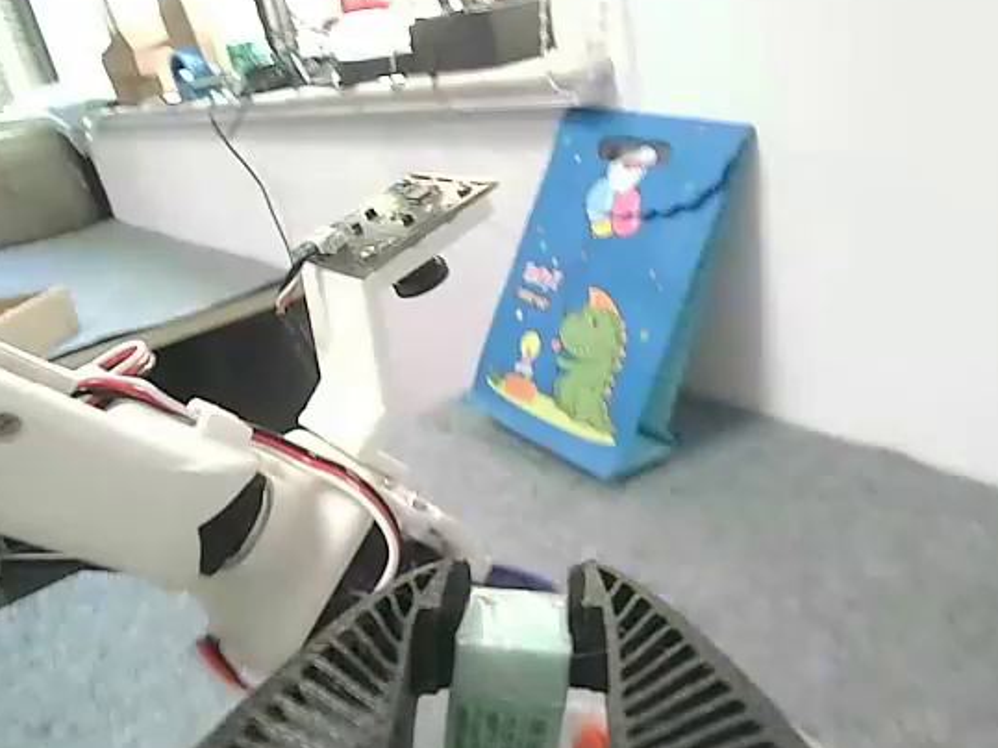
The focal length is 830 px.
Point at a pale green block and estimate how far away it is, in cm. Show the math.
Location: (502, 711)
Edge pixels: (447, 720), (559, 735)
Apparent size = sqrt((559 - 447)^2 + (735 - 720)^2) = 113 px
True size ≈ 1.5 cm
Depth = focal length * true size / apparent size = 830 * 1.5 / 113 = 11.0 cm
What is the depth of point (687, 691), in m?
0.093
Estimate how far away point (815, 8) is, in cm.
52.3
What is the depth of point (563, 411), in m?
0.633
